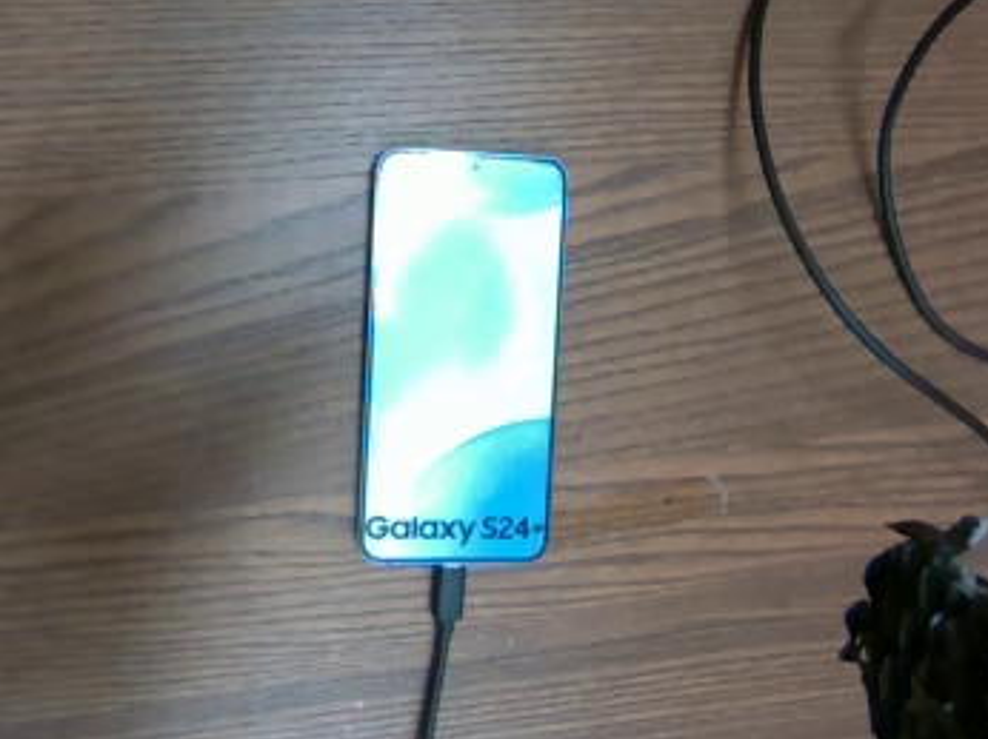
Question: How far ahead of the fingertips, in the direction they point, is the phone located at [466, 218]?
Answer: 0.257 m

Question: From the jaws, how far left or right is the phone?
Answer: right: 0.039 m

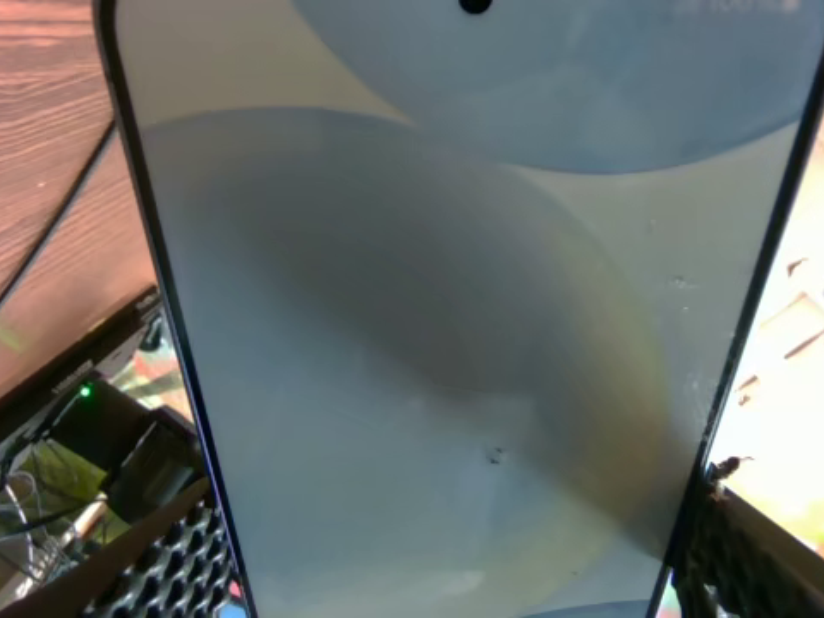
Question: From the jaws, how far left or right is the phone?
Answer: right: 0.005 m

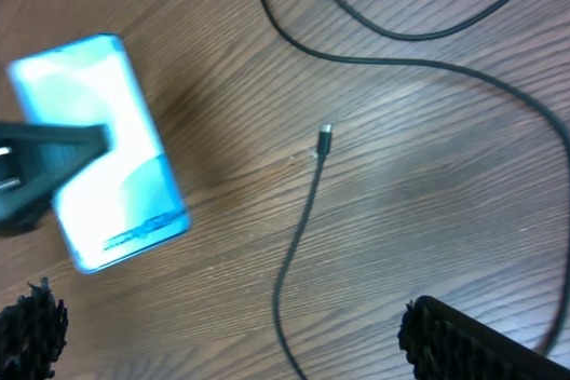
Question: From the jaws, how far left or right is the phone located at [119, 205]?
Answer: left: 0.083 m

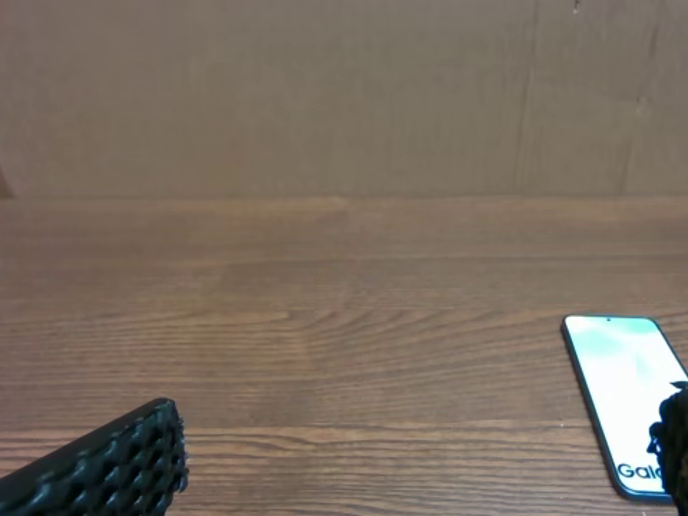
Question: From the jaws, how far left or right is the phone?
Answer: right: 0.158 m

